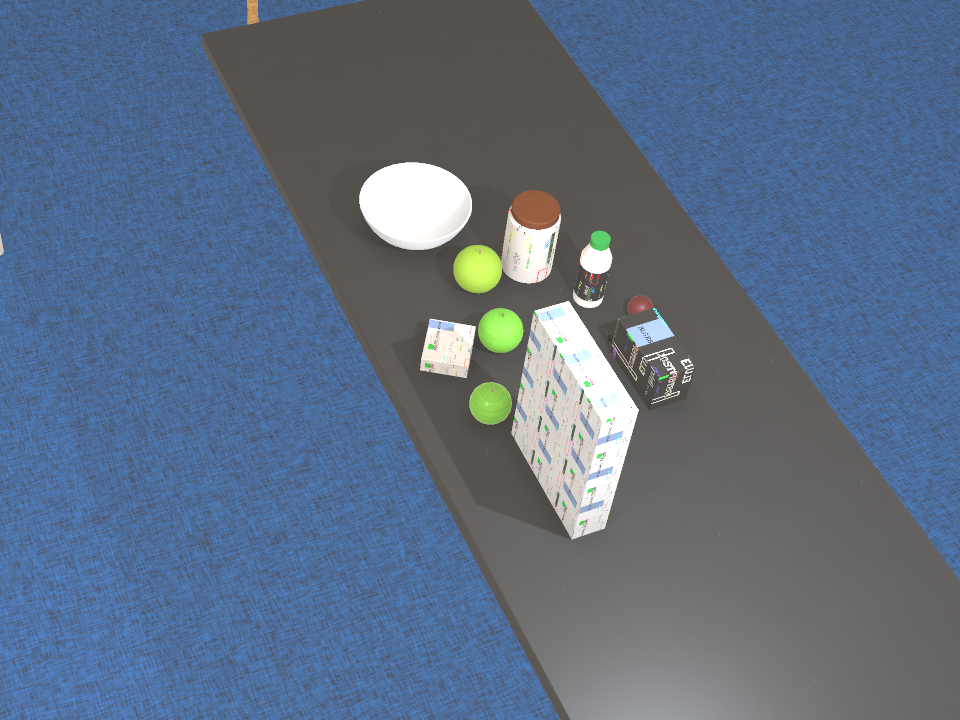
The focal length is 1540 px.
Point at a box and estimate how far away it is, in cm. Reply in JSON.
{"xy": [448, 348], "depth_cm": 229.2}
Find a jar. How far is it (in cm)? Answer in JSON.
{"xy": [531, 236], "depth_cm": 234.2}
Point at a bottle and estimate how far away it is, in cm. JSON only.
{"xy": [593, 271], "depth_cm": 234.6}
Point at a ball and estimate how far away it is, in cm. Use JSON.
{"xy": [639, 304], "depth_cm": 237.3}
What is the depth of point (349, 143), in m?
2.597
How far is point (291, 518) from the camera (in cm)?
316.7
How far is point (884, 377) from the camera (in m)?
3.571
